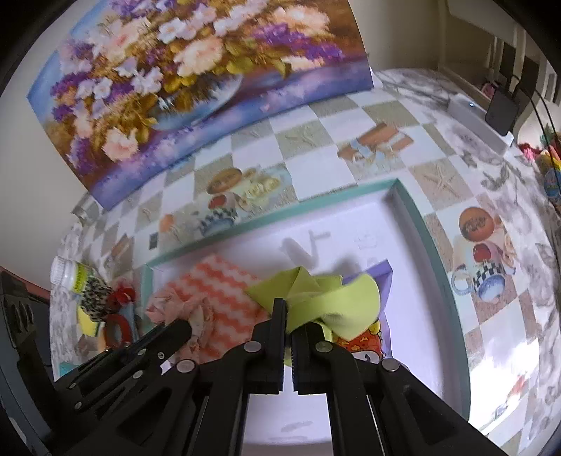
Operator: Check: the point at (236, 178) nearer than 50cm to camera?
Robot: yes
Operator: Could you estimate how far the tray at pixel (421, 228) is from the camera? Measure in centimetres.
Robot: 15.6
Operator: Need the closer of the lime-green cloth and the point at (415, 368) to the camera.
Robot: lime-green cloth
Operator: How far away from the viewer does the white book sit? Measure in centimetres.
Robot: can't see any white book
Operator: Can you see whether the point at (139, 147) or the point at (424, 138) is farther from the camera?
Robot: point at (139, 147)
